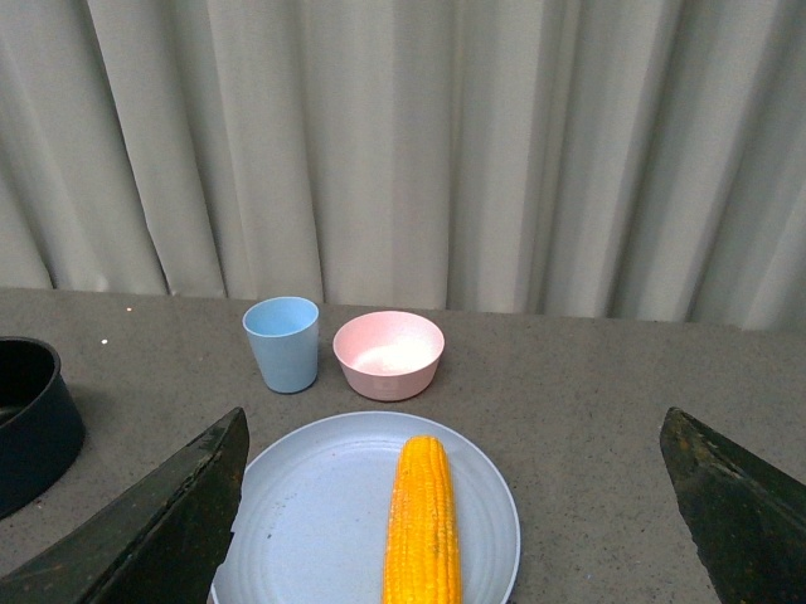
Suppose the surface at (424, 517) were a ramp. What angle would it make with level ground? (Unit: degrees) 2
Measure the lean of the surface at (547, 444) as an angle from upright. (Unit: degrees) 90
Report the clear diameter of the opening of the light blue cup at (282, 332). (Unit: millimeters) 70
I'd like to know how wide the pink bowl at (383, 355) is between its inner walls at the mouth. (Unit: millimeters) 112
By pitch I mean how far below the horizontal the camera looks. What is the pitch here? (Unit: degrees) 30
